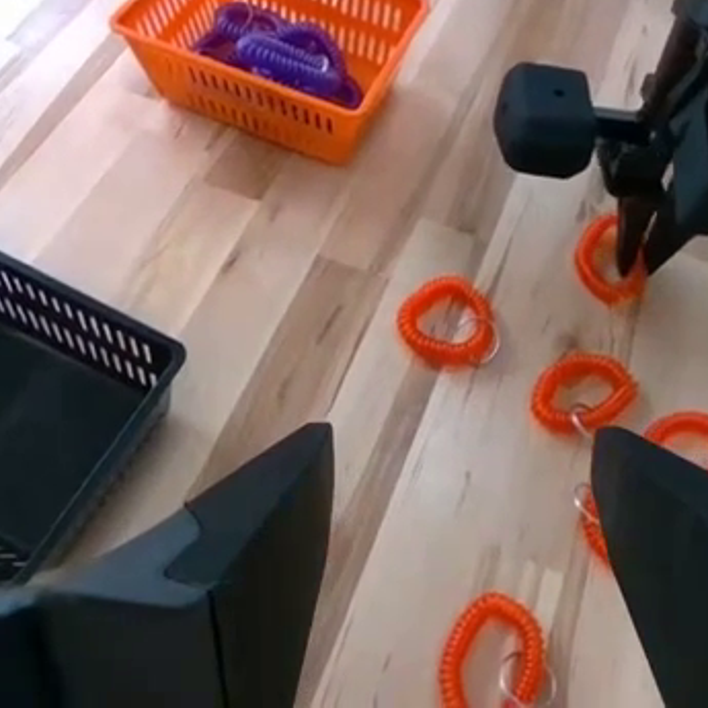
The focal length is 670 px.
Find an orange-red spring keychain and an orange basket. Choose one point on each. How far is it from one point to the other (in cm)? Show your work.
Orange-red spring keychain: pixel (466, 351), depth ≈ 35.1 cm
Orange basket: pixel (366, 11), depth ≈ 42.0 cm
Offset across the image ≈ 22.3 cm
Depth offset = 42.0 - 35.1 = 6.9 cm
Total distance = sqrt(offset across the image^2 + depth offset^2) = sqrt(22.3^2 + 6.9^2) = 23.3 cm
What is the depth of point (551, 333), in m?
0.37
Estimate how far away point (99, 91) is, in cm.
41.4
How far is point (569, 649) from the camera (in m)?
0.30
